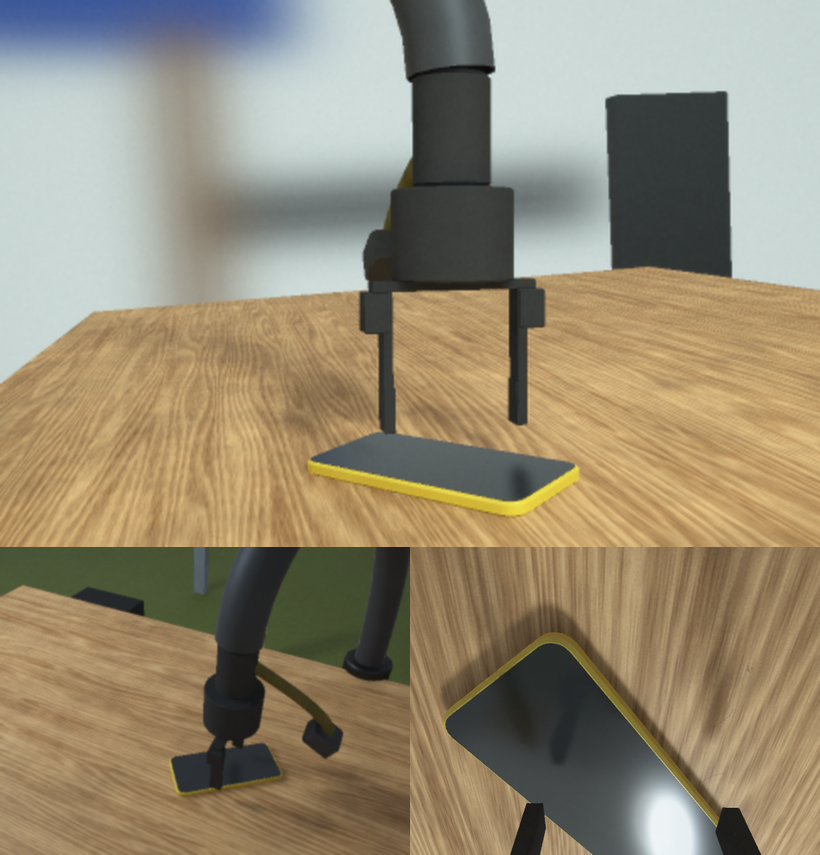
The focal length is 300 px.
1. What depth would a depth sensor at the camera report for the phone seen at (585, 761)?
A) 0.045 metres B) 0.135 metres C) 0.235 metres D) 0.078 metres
B)
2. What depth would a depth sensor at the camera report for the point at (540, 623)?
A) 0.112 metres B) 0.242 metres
A)
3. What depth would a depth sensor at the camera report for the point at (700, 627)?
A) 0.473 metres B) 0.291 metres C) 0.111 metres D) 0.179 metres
C)
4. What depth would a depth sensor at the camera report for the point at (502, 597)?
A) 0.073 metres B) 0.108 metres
B)
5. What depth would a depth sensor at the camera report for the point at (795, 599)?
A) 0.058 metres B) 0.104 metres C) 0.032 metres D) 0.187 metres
B)
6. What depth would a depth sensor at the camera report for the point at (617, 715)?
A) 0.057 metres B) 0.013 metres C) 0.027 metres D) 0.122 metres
D)
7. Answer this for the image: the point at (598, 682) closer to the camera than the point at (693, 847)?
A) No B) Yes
B)
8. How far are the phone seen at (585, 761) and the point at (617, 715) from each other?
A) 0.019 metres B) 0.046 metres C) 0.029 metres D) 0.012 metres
C)
